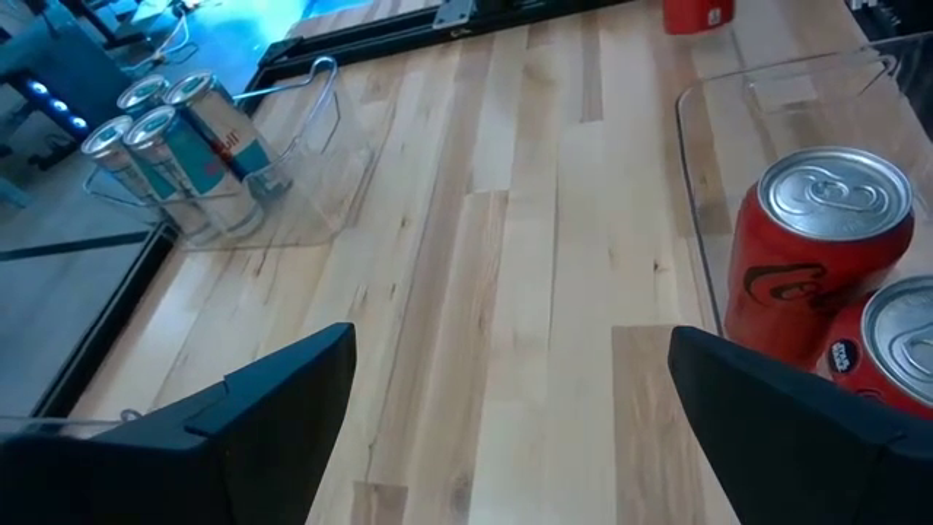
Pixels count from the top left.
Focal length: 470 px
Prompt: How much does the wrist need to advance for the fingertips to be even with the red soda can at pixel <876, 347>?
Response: 4.9 centimeters

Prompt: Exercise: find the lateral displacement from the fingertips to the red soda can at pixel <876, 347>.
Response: right: 13.2 centimeters

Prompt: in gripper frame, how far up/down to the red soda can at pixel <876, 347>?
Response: down: 2.7 centimeters

